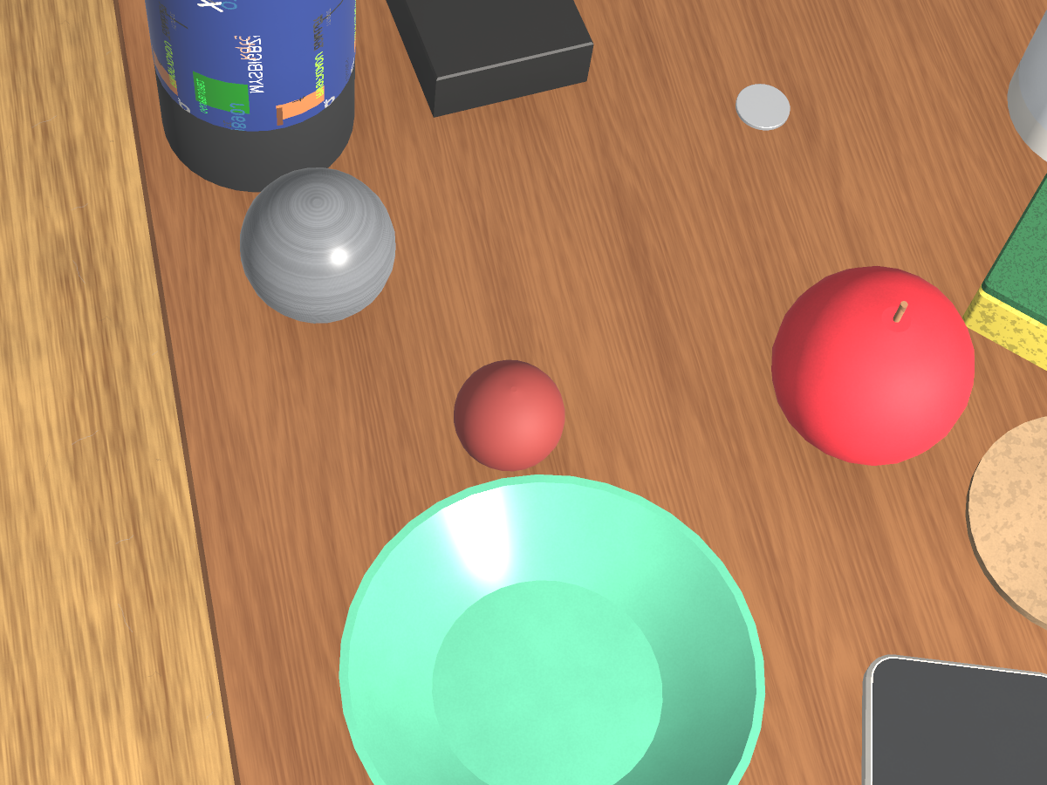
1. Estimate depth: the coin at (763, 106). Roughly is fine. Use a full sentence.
The camera sees the coin at (763, 106) at a depth of 76 centimetres.
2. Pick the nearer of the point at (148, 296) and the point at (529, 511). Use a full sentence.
Out of the point at (148, 296) and the point at (529, 511), closest to the camera is the point at (529, 511).
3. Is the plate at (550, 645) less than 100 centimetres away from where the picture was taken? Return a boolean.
True
